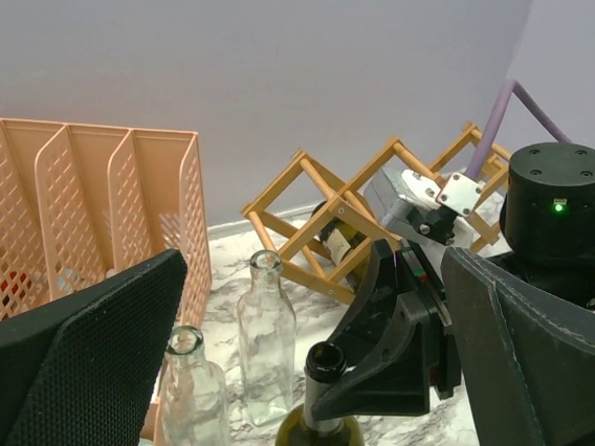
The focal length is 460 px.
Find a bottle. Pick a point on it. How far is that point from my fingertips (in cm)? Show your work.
Where the fingertips would meet: at (313, 257), depth ≈ 14.9 cm
Bottle: at (267, 319), depth ≈ 44.4 cm
Forward = object depth - fingertip depth = 44.4 - 14.9 = 29.5 cm
Right of the fingertips ≈ -5.9 cm
Down from the fingertips ≈ 9.8 cm
Total distance = √(forward² + right² + down²) = √(29.5² + (-5.9)² + 9.8²) = 31.6 cm
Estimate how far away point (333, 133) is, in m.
0.85
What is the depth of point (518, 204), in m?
0.27
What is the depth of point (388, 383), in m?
0.29
